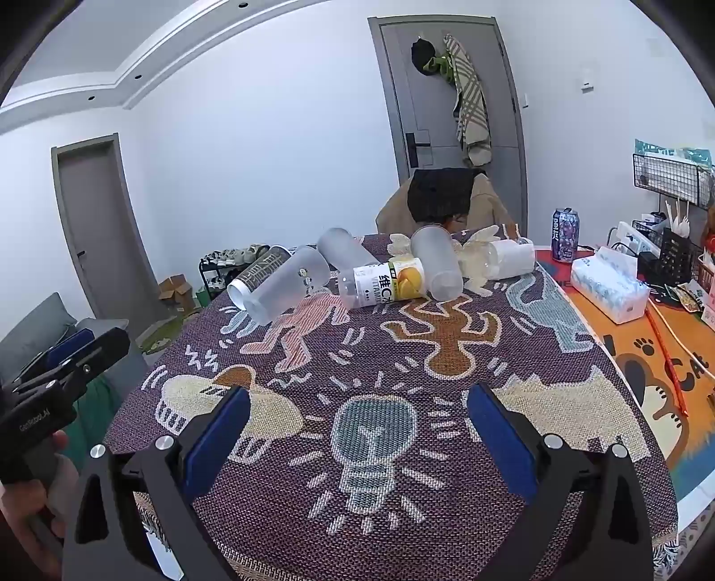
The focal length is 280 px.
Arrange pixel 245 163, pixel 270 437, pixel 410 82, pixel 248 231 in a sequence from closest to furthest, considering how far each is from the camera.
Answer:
pixel 270 437
pixel 410 82
pixel 245 163
pixel 248 231

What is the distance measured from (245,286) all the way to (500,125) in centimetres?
181.6

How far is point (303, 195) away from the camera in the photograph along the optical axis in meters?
1.802

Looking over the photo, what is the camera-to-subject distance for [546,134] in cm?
101.8

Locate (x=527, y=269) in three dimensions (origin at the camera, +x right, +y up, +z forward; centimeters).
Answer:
(30.6, 6.5, 42.2)

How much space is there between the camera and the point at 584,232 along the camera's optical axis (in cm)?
92.8

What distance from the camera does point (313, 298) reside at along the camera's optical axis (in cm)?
49.1

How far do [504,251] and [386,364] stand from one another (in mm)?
285

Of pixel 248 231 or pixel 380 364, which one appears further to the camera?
pixel 248 231

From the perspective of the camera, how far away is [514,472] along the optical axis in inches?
2.58

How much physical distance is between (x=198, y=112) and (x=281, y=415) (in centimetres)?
238.8

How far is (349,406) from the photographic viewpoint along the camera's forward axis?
0.866 ft

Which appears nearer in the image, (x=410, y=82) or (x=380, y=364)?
(x=380, y=364)

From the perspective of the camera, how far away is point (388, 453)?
0.210m

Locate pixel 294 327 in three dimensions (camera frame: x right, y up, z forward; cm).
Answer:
(-9.6, -3.3, 41.3)

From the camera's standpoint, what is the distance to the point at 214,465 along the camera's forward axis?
0.242ft

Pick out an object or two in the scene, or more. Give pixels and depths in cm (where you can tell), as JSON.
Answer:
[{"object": "soda can", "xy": [565, 235], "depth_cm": 43.4}, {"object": "tissue pack", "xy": [610, 284]}, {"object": "patterned woven cloth", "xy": [380, 402], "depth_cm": 26.3}]

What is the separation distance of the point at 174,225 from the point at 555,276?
8.869 feet
